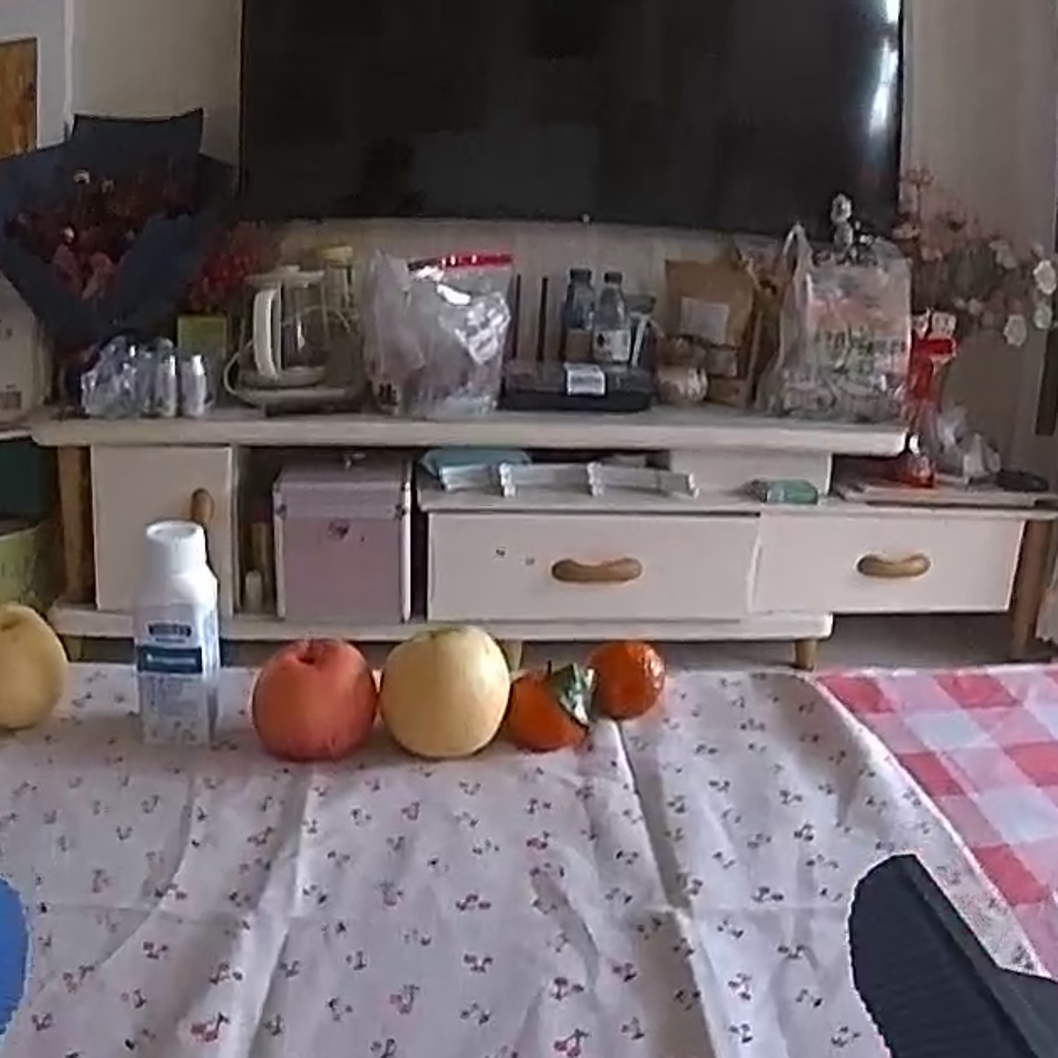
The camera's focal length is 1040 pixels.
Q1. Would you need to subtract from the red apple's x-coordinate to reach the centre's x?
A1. no

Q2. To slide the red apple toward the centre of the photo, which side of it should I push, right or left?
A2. left

